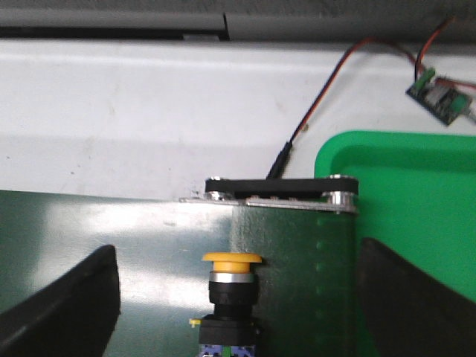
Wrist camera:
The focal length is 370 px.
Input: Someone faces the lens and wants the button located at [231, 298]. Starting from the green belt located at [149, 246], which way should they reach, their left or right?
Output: left
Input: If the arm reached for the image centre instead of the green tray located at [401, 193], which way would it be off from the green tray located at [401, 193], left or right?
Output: left
